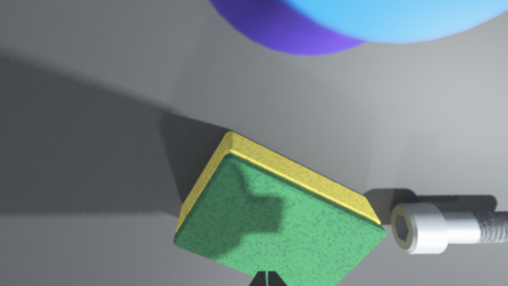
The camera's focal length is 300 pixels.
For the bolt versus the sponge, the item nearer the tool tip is the sponge.
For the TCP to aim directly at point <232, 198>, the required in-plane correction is 15 mm left and 30 mm up.
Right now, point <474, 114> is 122 mm from the gripper tips.
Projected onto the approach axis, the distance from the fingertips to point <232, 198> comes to 12 mm.
